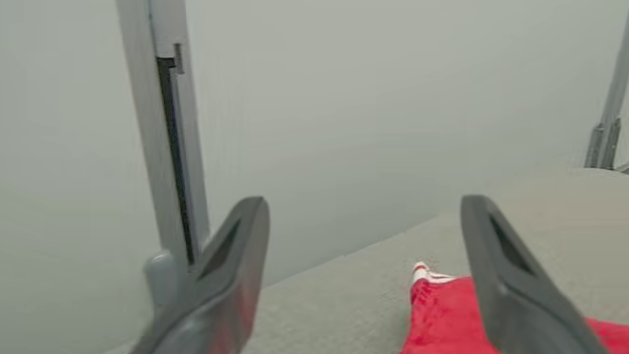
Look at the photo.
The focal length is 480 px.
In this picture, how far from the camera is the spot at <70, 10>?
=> 498 mm
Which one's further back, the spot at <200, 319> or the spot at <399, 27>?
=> the spot at <399, 27>
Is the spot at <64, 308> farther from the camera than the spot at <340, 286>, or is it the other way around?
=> the spot at <64, 308>
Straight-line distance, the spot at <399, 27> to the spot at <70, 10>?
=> 411 mm
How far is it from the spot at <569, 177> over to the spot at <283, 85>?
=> 386 mm
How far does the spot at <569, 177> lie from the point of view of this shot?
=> 583 mm
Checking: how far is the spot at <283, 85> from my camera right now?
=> 640 mm
